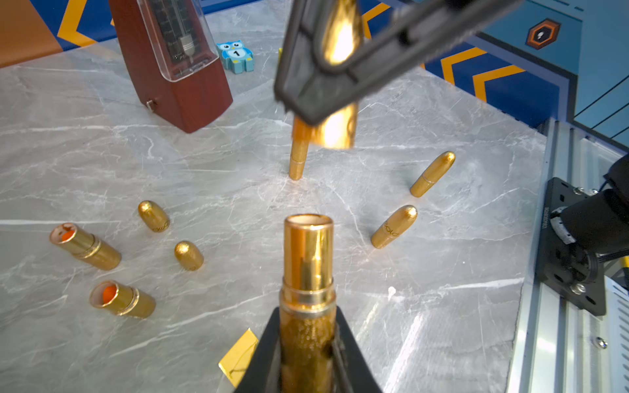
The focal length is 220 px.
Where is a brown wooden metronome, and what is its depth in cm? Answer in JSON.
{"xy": [164, 37], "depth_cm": 23.8}
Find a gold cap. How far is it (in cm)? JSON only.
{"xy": [398, 223], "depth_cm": 21.4}
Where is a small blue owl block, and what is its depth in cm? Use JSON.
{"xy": [237, 56], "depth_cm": 38.8}
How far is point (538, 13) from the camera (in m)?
0.414
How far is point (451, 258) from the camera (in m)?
0.267
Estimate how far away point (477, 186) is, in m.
0.337
